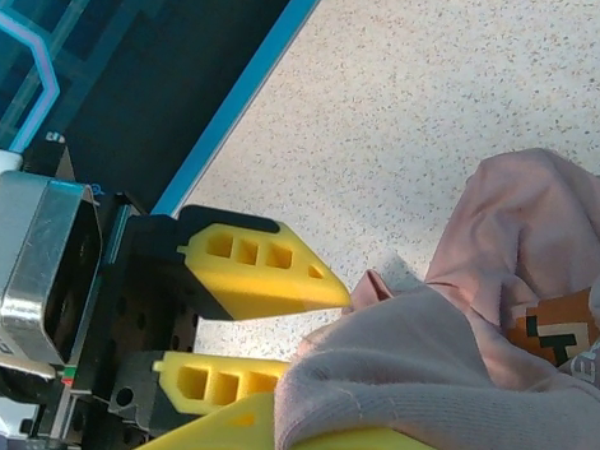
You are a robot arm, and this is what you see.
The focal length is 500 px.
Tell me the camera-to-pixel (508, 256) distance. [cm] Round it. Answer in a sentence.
It's 36 centimeters away.

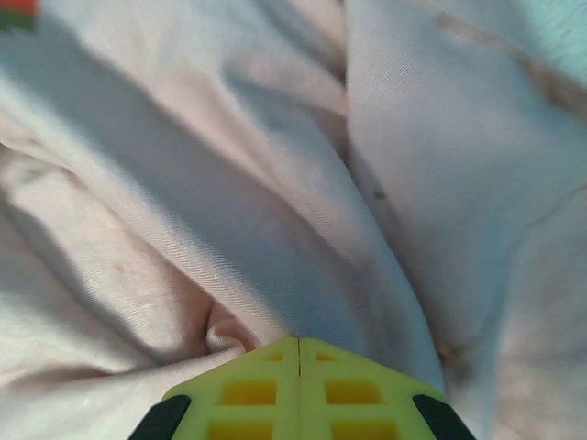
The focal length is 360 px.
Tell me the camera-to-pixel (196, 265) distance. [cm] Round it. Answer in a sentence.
It's 11 centimeters away.

